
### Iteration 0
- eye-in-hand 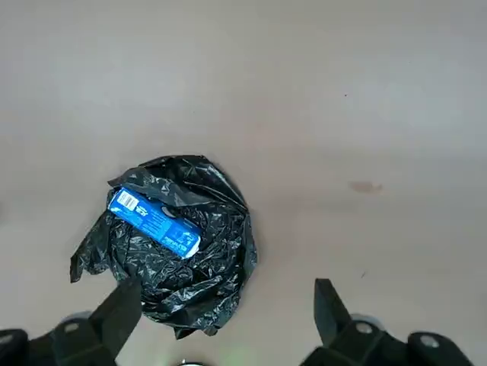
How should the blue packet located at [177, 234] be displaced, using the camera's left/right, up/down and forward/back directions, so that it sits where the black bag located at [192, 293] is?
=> Right 1.9 cm, then down 13.7 cm, then forward 5.8 cm

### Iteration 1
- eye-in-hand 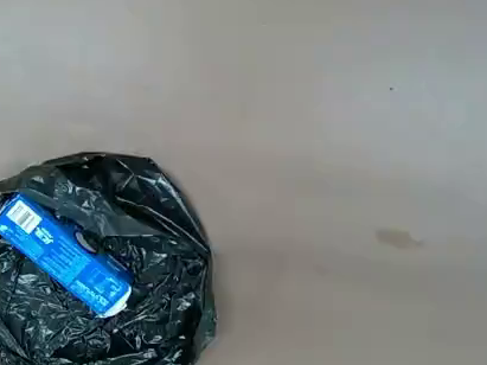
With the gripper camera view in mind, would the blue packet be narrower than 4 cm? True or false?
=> False
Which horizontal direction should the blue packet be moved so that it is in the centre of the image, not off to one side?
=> Right
